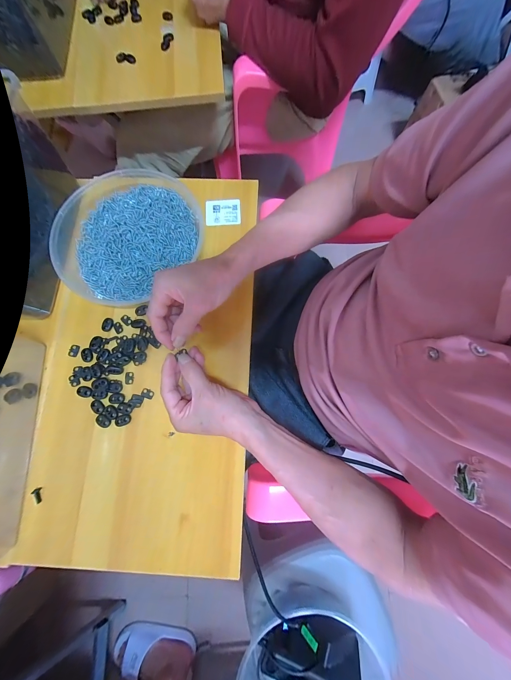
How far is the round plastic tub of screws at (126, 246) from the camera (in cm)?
37.9
